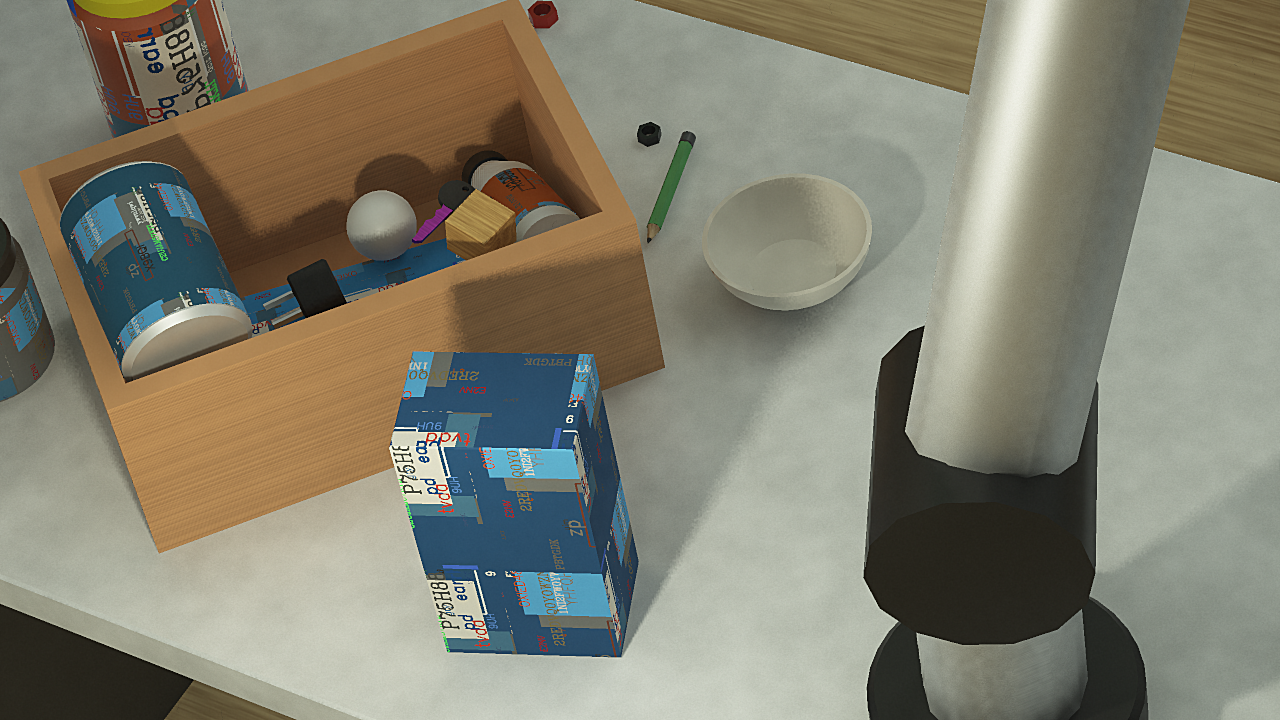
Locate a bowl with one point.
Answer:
(787,240)

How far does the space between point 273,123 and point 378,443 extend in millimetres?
203

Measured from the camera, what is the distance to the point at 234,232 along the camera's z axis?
2226mm

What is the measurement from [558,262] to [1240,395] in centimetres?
37.7

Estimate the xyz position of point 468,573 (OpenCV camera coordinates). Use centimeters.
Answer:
(-8.9, 11.0, 198.1)

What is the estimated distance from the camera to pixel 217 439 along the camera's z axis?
2.067 m

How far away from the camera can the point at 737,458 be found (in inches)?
82.66

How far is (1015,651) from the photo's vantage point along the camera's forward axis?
1846 mm

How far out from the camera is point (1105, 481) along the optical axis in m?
2.053

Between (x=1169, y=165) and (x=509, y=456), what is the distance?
1.644 feet

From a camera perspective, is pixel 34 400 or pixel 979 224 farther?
pixel 34 400

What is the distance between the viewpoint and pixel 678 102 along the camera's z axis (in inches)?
90.35

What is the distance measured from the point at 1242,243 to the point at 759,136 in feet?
0.976

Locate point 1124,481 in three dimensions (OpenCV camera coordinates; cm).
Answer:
(25.9, 6.5, 205.1)

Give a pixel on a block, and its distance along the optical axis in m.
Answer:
[479,226], 2.090 m

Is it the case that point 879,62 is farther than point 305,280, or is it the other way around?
point 879,62

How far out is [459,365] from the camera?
194.3 centimetres

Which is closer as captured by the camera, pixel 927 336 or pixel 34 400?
pixel 927 336

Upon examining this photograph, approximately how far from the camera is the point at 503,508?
1.936 m
